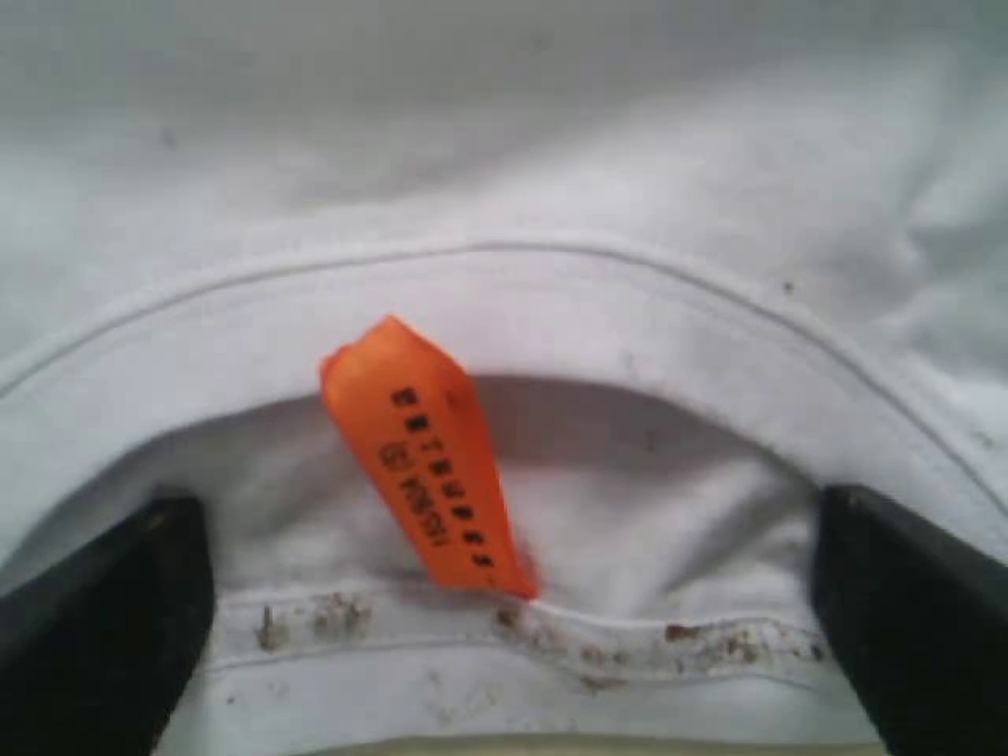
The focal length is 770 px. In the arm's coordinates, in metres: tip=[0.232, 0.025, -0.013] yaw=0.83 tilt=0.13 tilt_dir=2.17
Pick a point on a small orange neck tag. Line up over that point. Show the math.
Small orange neck tag: at (429, 465)
Going straight down, the gripper lands at: (511, 549)
Offset right in the picture ≈ -0.012 m
Offset up in the picture ≈ 0.016 m
Picture right, in the arm's axes = (cos(yaw), sin(yaw)) = (cos(0.83), sin(0.83)) = (0.675, 0.738)
Picture up, in the arm's axes = (-sin(yaw), cos(yaw)) = (-0.738, 0.675)
Move = offset right * picture right + offset up * picture up = -0.012 * (0.675, 0.738) + 0.016 * (-0.738, 0.675) = (-0.020, 0.002) m
Goal = tip + move = (0.232, 0.025) + (-0.020, 0.002) = (0.212, 0.027) m
Length of the move = sqrt((-0.020)^2 + 0.002^2) = 0.02010 m
Lined up already (within 0.02 m)? 0.02010 >= 0.02, so no
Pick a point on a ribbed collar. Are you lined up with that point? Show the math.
Ribbed collar: at (520, 300)
Going straight down, the gripper lands at: (511, 549)
Offset right in the picture ≈ 0.001 m
Offset up in the picture ≈ 0.039 m
Picture right, in the arm's axes = (cos(yaw), sin(yaw)) = (cos(0.83), sin(0.83)) = (0.675, 0.738)
Picture up, in the arm's axes = (-sin(yaw), cos(yaw)) = (-0.738, 0.675)
Move = offset right * picture right + offset up * picture up = 0.001 * (0.675, 0.738) + 0.039 * (-0.738, 0.675) = (-0.028, 0.027) m
Goal = tip + move = (0.232, 0.025) + (-0.028, 0.027) = (0.204, 0.052) m
Length of the move = sqrt((-0.028)^2 + 0.027^2) = 0.039 m
Lined up (within 0.02 m)? 0.039 >= 0.02, so no
